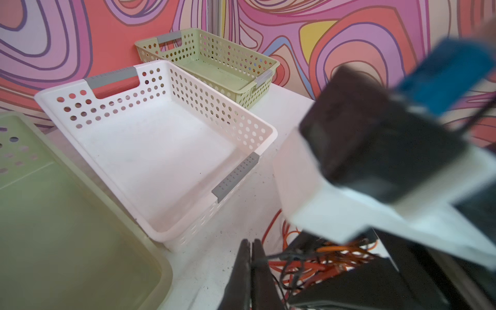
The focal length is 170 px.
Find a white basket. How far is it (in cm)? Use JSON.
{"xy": [268, 128], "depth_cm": 28.0}
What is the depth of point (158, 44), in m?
0.443
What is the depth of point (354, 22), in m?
0.432
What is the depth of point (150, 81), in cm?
36.0
